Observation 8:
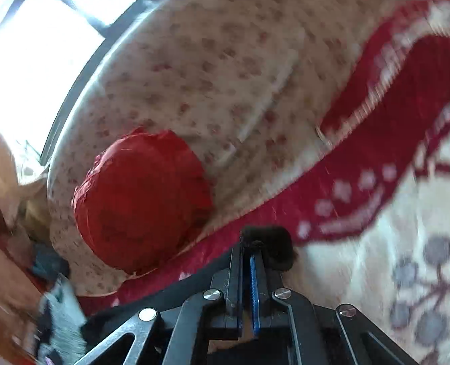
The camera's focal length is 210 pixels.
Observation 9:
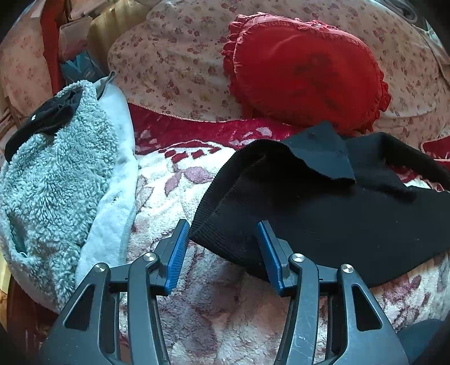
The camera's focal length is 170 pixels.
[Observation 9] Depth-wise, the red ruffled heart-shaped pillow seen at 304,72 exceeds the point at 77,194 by 9.1 centimeters.
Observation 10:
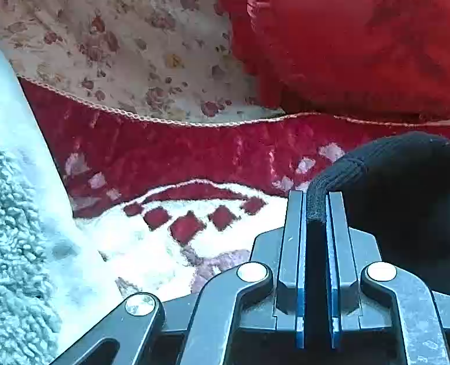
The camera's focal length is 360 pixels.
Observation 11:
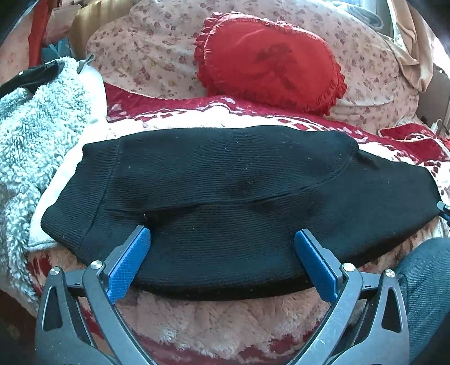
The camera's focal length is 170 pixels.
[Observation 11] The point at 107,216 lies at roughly 10.6 centimeters from the camera.
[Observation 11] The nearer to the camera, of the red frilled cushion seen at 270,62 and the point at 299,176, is the point at 299,176.
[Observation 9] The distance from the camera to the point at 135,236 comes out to 17.9 centimeters.
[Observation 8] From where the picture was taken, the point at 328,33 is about 32.9 centimeters away.
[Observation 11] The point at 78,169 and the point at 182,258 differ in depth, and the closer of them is the point at 182,258.
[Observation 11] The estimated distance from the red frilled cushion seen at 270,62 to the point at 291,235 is 39.8 centimeters.
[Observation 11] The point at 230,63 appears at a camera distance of 33.8 centimeters.
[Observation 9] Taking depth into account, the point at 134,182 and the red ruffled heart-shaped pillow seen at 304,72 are 37.7 centimeters apart.
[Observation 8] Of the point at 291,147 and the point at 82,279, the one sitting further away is the point at 82,279.
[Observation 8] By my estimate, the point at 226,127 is 43.3 centimeters from the camera.
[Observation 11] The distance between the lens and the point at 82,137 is 20.1 centimeters.
